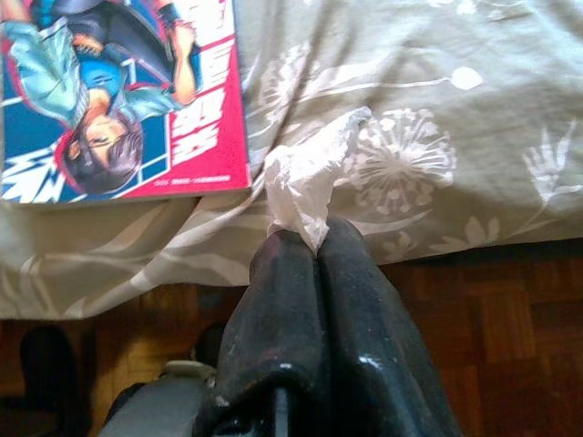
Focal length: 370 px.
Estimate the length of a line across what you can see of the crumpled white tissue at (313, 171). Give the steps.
Real size ≈ 1.8 cm
Opposite edges: (273, 156), (337, 180)
Apparent size = √((337 - 273)² + (180 - 156)²) = 68 px
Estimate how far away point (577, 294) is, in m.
0.82
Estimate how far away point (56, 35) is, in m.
0.23
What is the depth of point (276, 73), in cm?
25.3
